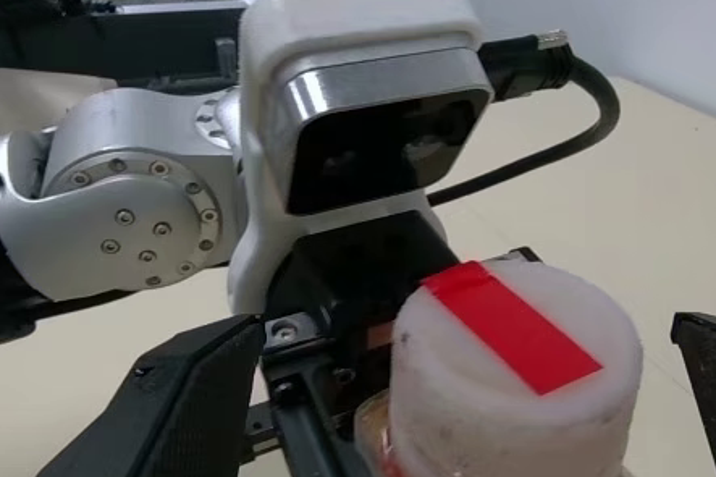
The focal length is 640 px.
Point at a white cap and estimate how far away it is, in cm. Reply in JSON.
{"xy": [505, 455], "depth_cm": 8.6}
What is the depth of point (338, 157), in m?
0.12
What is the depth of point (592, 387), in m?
0.09
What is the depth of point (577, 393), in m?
0.09
